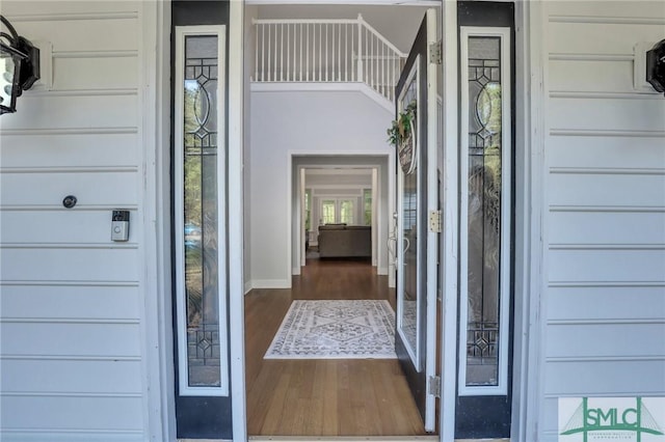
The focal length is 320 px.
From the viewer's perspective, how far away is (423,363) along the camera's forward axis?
1.71 m

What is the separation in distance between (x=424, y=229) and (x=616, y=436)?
1.21 metres

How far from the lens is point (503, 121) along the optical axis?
1519mm

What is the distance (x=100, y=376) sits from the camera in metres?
1.48

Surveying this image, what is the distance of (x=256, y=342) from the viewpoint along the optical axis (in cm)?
292

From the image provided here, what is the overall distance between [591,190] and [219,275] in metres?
1.74

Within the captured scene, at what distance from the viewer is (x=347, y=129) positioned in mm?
4992

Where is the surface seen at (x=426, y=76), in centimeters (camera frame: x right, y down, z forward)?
(49, -76, 167)

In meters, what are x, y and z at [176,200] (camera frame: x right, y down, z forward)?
(-0.75, -0.10, 1.54)

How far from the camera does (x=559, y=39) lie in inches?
56.0

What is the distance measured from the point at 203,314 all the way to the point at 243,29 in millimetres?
1403

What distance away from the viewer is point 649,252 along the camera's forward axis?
1.43 meters

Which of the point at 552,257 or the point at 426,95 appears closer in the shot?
the point at 552,257

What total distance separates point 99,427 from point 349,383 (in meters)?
1.39

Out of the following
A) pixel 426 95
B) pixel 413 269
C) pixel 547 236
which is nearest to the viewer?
pixel 547 236

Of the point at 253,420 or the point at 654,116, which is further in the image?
the point at 253,420

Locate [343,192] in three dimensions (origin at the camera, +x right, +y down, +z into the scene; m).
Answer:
(0.45, -1.17, 13.15)

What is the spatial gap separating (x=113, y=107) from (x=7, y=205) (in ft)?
2.23

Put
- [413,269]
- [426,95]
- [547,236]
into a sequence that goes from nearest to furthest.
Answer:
1. [547,236]
2. [426,95]
3. [413,269]

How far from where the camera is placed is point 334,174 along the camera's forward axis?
12.5m

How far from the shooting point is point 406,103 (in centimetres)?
223

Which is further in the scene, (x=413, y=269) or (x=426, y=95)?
(x=413, y=269)

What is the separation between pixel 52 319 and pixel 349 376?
5.75ft
